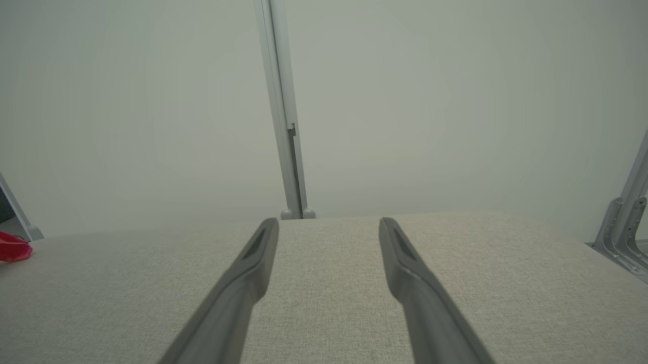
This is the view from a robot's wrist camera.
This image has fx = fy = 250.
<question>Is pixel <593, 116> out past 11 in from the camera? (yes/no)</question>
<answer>yes</answer>
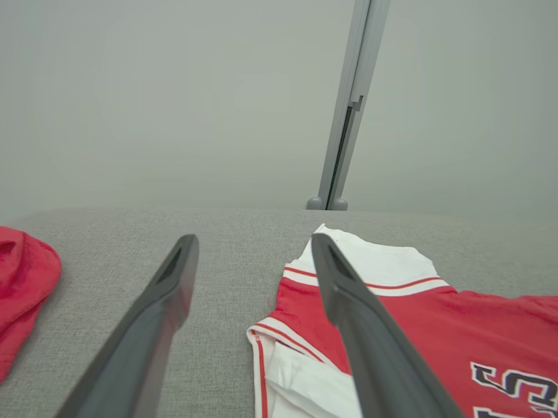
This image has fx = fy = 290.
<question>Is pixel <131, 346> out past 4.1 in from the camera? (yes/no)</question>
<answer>no</answer>
